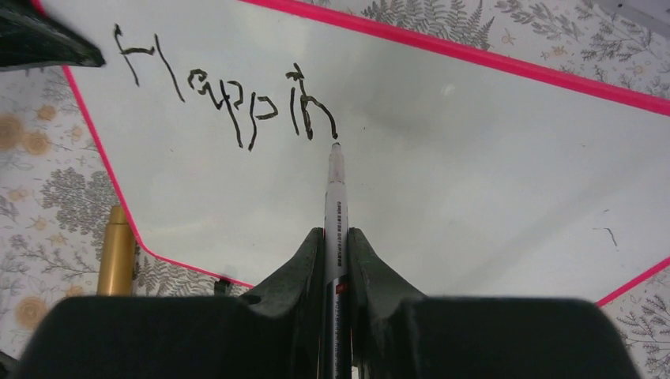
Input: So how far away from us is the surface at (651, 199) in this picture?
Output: 19.4cm
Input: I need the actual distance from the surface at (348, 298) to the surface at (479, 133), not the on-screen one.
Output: 13.1cm
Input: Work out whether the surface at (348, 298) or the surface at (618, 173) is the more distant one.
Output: the surface at (618, 173)
